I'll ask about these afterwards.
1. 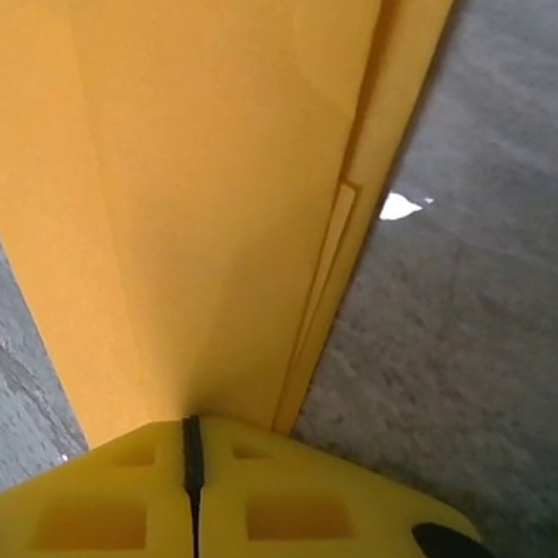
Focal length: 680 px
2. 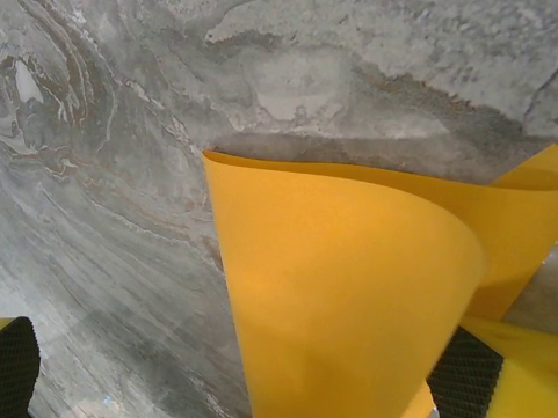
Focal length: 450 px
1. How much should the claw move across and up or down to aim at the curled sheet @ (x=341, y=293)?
Right: 2.5 cm, up: 0.2 cm
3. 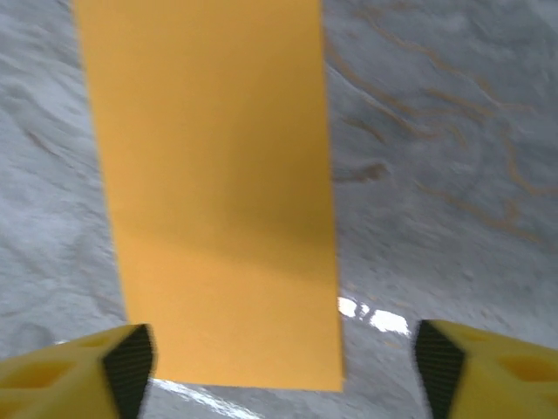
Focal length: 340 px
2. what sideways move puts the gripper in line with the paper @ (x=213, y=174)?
Left: 2.7 cm
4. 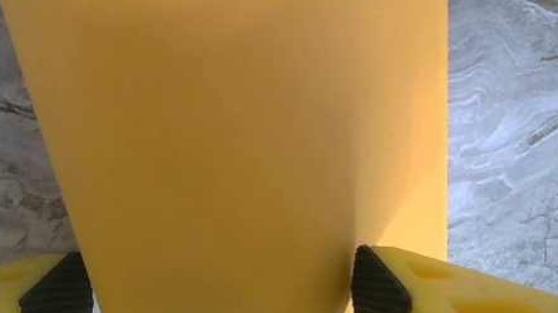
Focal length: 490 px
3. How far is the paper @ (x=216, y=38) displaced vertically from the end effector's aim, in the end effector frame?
Up: 4.5 cm
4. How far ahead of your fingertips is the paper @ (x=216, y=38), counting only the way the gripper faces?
0.7 cm
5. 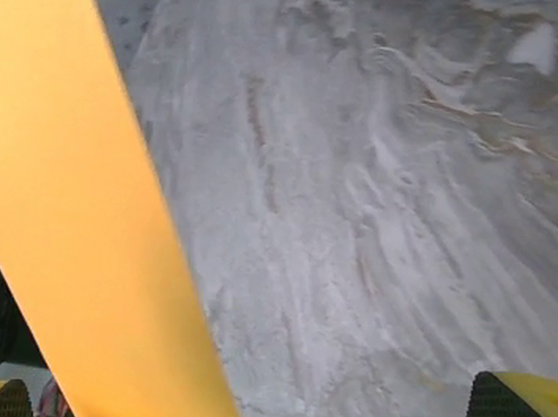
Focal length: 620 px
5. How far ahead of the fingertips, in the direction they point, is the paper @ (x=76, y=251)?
3.3 cm
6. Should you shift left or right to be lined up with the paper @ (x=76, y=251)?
Left
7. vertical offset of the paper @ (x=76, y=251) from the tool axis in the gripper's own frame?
Up: 0.7 cm
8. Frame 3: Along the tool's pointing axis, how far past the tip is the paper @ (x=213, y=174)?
5.7 cm
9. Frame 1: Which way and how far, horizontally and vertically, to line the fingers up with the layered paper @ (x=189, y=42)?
Left: 0.1 cm, up: 5.6 cm
